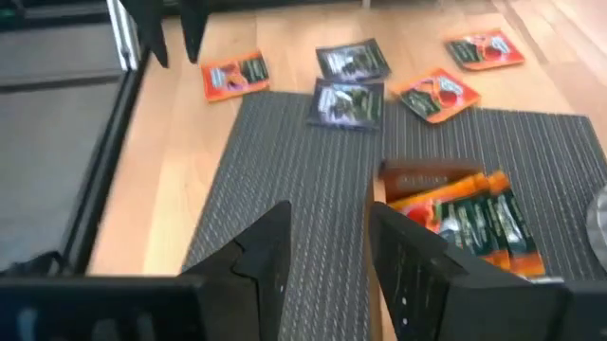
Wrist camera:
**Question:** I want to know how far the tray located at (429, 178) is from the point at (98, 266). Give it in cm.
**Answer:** About 27.3 cm, straight-line.

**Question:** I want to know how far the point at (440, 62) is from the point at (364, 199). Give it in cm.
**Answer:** About 20.5 cm, straight-line.

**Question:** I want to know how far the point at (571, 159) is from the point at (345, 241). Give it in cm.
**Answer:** About 22.7 cm, straight-line.

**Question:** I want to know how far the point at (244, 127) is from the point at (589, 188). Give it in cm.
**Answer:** About 32.4 cm, straight-line.

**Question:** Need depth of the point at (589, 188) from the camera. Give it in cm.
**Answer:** The point at (589, 188) sits about 26.7 cm away.

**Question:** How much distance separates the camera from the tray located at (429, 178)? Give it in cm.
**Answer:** About 21.4 cm from the camera.

